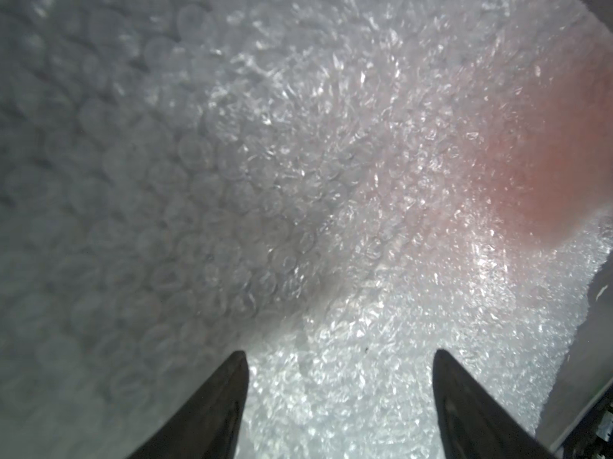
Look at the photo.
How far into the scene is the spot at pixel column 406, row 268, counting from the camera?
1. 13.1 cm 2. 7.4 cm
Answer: 1.
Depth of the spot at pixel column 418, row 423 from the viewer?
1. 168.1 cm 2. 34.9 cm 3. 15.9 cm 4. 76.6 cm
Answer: 3.
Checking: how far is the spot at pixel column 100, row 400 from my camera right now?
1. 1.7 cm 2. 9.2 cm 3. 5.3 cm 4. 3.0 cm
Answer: 2.
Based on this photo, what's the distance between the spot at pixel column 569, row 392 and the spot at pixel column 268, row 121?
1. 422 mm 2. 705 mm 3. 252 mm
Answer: 1.
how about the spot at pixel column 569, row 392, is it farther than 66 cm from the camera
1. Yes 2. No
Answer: 2.
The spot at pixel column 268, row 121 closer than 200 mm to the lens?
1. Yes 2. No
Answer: 1.
